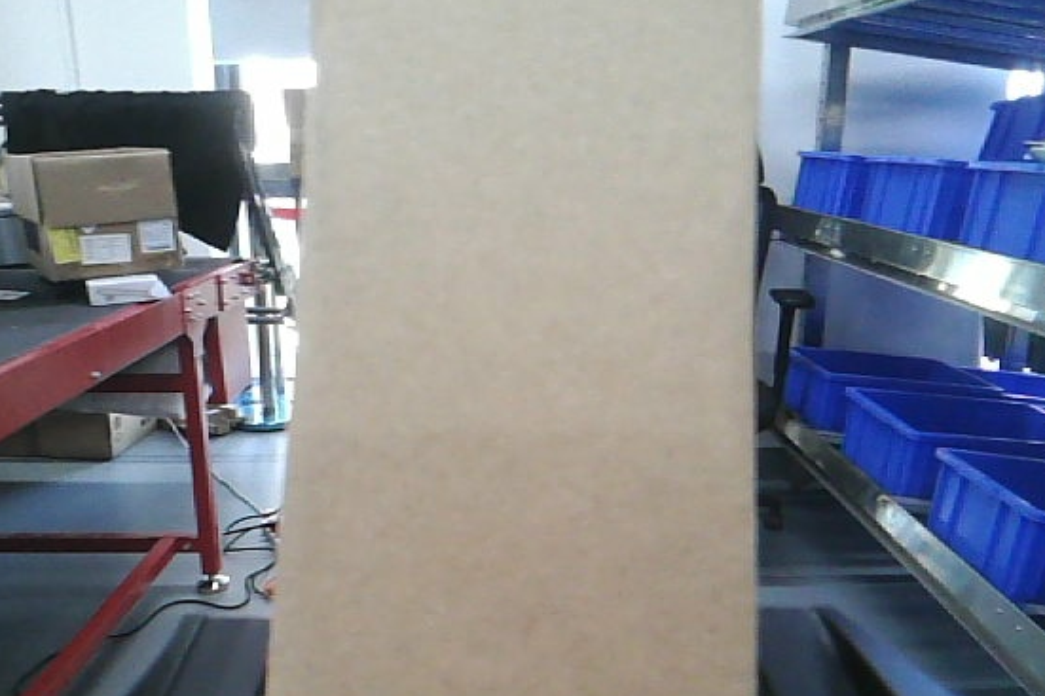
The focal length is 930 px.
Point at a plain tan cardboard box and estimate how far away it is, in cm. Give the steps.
Location: (516, 372)
Opposite edges: (291, 445), (754, 449)
Size in the image = √((754 - 291)² + (449 - 445)²) = 463 px
Physical size ≈ 4.2 cm
Distance from the camera = focal length × physical size / size in the image = 930 × 4.2 / 463 = 8.4 cm
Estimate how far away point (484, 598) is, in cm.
8.4
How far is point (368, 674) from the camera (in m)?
0.084
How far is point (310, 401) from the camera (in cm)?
8.7
